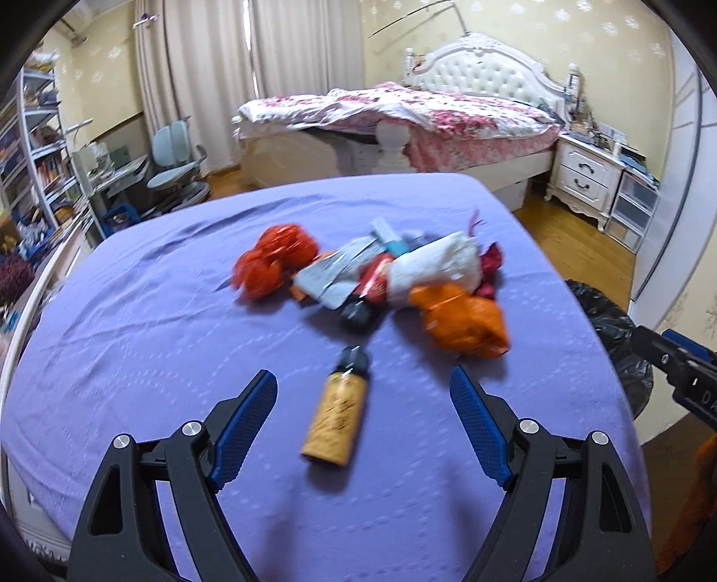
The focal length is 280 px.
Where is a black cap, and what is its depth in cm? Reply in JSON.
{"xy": [353, 360], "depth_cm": 15.4}
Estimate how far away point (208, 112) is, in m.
1.855
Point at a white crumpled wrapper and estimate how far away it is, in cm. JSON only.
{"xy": [437, 264], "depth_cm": 15.5}
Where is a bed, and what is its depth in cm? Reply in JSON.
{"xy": [403, 117], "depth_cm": 56.1}
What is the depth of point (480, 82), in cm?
170.1
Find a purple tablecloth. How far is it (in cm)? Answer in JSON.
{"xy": [135, 349], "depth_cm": 18.6}
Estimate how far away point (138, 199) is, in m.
1.813
